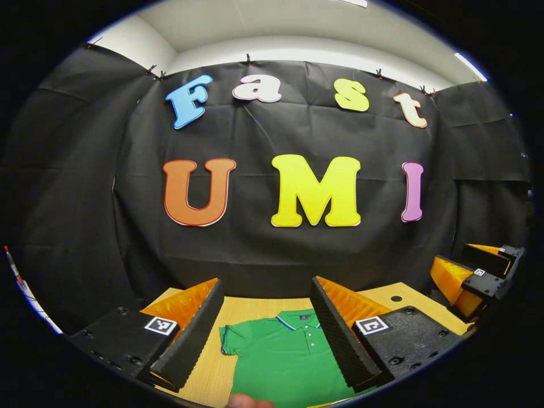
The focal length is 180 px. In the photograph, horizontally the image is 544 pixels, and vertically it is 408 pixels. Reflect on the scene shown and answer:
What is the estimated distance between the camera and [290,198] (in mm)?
654

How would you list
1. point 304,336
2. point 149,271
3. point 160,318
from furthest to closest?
point 149,271 > point 304,336 > point 160,318

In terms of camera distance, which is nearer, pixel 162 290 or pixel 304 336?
pixel 304 336

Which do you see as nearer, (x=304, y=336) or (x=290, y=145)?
(x=304, y=336)

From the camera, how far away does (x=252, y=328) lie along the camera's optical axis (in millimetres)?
427

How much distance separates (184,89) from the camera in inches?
26.89

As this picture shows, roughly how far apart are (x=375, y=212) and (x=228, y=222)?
56.2cm

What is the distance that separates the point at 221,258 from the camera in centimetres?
64.0

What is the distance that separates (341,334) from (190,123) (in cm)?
87.8

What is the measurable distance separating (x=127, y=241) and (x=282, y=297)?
0.72 meters

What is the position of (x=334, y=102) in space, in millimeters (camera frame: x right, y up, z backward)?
(287, 534, -685)

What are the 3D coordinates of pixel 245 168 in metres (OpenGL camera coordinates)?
(-0.101, 0.152, -0.668)

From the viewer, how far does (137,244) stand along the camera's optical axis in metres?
0.61

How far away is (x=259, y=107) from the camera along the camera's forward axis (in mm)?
674

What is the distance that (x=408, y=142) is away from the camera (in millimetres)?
639

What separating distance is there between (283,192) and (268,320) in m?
0.51

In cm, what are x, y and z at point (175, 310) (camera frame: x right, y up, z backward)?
(-5.9, -7.4, -8.1)

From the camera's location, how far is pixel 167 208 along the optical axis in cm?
64.8

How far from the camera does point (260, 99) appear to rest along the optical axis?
0.69 metres

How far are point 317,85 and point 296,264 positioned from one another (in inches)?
36.32

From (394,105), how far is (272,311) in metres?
1.22

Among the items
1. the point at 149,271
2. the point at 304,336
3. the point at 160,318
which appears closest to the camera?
the point at 160,318
